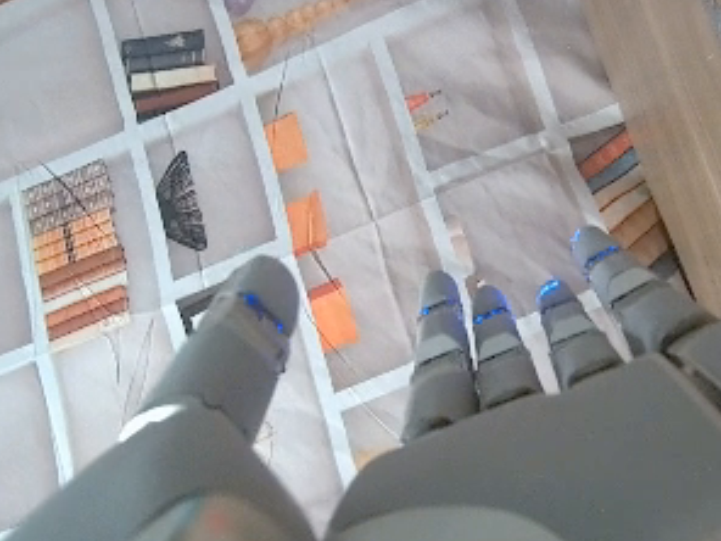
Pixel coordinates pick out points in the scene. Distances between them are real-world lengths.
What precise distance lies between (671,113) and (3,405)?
723mm

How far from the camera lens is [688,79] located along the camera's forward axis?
32.4 cm

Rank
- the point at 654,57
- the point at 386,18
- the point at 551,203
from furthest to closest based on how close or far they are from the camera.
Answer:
the point at 386,18 → the point at 551,203 → the point at 654,57

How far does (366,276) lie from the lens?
1.868 feet

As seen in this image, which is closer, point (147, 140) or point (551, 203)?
point (551, 203)

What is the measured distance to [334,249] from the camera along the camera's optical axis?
23.11 inches

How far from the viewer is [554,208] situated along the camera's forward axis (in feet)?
1.68

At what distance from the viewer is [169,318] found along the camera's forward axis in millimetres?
642

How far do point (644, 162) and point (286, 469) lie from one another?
44.7cm

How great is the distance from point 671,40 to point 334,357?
0.40 metres

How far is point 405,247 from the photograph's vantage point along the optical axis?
0.56 meters

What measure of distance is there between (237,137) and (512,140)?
1.001 feet

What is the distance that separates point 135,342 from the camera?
2.137 feet

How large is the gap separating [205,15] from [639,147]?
51.0cm

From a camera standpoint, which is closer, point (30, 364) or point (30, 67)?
point (30, 364)

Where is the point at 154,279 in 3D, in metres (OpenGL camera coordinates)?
(-0.208, -0.008, -0.657)

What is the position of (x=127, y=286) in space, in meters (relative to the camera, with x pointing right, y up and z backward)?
(-0.237, -0.015, -0.667)

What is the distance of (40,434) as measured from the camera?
67.3cm

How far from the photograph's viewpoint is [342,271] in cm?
58.0

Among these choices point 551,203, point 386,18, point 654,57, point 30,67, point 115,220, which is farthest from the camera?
point 30,67

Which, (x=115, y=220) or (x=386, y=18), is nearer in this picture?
(x=386, y=18)

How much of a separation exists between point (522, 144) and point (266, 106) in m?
0.29

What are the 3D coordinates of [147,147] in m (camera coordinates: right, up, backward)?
(-0.226, 0.127, -0.690)
